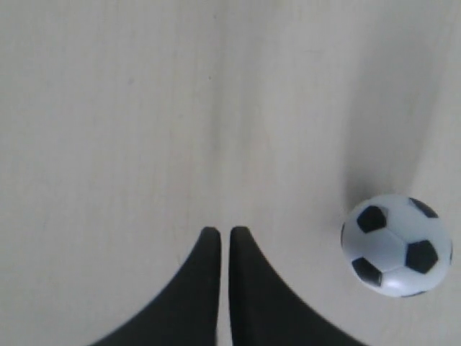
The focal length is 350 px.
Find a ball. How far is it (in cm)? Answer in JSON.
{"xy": [396, 241], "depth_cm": 11.3}
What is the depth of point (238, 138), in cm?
13.4
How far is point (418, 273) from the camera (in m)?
0.112
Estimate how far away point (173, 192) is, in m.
0.136
